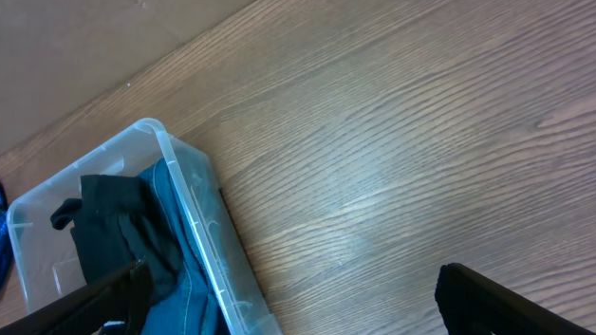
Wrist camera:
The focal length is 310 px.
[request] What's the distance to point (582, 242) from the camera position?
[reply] ~36.2 cm
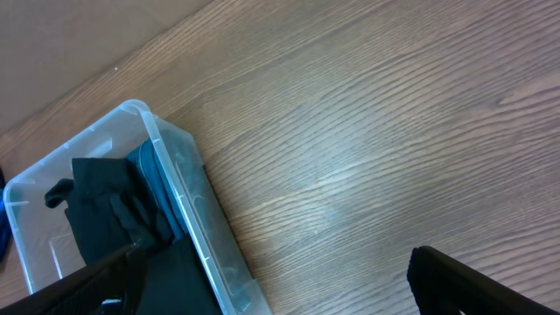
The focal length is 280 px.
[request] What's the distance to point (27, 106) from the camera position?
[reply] ~58.6 cm
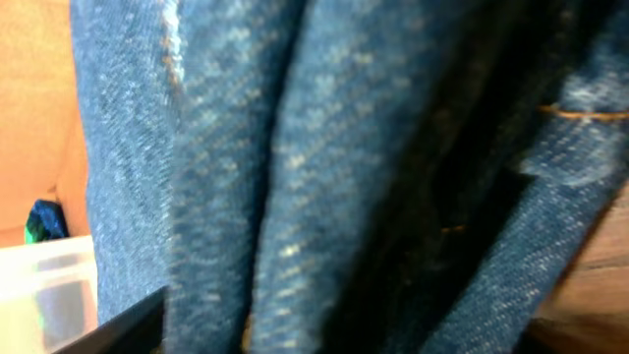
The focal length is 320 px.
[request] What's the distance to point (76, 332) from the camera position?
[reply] ~24.0 cm
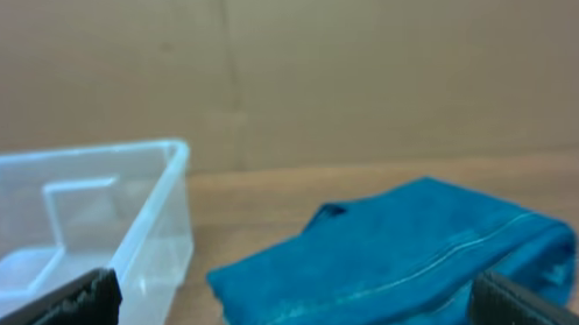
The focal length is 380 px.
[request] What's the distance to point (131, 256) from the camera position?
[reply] ~26.4 cm
